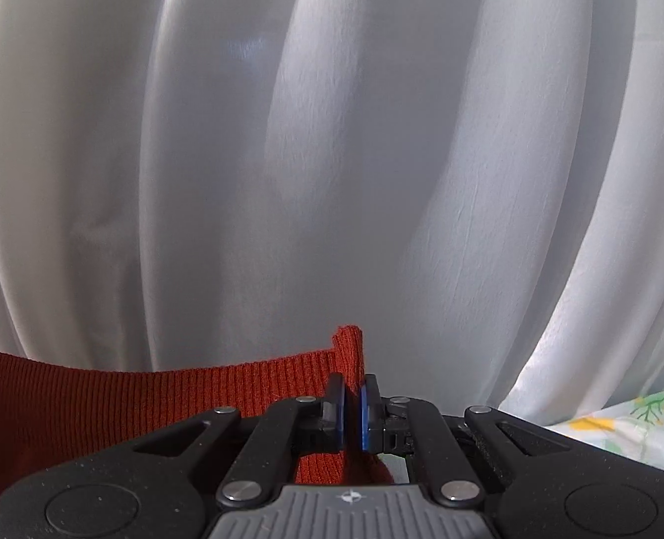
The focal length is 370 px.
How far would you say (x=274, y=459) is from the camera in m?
0.064

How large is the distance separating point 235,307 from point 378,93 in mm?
180

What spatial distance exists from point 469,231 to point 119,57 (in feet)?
0.892

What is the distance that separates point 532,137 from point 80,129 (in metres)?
0.313

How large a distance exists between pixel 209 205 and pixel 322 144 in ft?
0.275

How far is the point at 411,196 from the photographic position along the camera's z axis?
237mm

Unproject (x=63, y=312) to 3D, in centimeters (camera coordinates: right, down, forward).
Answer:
(-23.9, 3.3, 26.4)

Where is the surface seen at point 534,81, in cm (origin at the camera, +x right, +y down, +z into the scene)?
(12.8, -12.5, 19.3)

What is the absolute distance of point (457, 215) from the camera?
24.2 cm

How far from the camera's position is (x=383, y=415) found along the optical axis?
96 mm

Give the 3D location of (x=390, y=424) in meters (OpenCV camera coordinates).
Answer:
(0.015, 0.041, 0.092)

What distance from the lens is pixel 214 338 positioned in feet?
0.941

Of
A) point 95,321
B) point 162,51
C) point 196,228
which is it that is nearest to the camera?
point 162,51

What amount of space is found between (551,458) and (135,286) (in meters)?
0.293

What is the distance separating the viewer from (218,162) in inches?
8.79

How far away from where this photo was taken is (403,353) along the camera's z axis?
295 mm

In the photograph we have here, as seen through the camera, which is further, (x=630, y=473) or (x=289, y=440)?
(x=289, y=440)

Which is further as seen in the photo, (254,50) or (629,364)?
(629,364)

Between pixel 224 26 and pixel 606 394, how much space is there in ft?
1.555

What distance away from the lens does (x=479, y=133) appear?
8.40 inches

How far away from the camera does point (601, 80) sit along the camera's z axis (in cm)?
18.3

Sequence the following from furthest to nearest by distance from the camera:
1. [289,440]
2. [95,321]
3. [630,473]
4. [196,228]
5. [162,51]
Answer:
[95,321], [196,228], [162,51], [289,440], [630,473]

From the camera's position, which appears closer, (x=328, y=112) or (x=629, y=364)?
(x=328, y=112)
